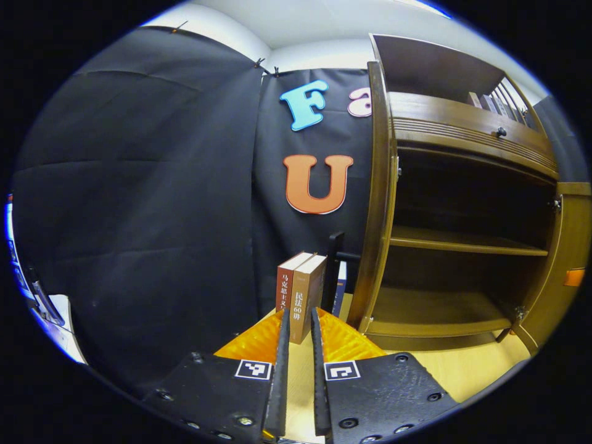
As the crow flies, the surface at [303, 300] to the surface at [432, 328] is 38.6 cm.
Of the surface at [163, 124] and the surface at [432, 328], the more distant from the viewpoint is the surface at [163, 124].
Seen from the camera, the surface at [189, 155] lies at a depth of 61.7 cm.
